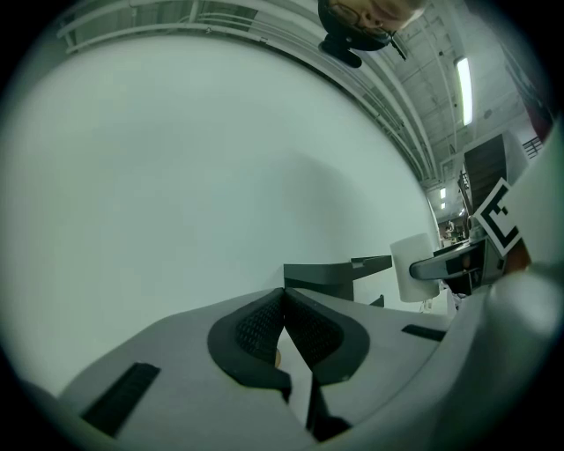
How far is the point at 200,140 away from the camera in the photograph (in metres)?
0.181

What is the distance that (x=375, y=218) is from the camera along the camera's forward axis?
15.31 inches

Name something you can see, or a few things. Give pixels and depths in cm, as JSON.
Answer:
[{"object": "holder", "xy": [330, 276], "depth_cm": 13.0}]

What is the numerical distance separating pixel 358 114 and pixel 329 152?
0.921m

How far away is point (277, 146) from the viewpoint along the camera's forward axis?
10.02 inches

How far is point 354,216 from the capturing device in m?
0.325

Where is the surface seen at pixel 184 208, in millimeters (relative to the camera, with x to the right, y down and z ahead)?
(-130, -21, 153)

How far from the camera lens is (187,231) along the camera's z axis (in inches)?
5.91

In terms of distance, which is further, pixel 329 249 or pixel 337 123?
pixel 337 123

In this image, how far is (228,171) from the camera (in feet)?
0.635

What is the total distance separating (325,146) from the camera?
0.347m

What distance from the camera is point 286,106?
0.324 meters

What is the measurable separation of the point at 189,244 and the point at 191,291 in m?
0.059

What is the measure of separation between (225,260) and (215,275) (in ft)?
0.076

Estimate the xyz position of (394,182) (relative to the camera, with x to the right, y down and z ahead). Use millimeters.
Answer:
(696, -256, 662)

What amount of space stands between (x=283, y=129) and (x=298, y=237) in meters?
0.255

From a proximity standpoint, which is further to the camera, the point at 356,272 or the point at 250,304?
the point at 356,272
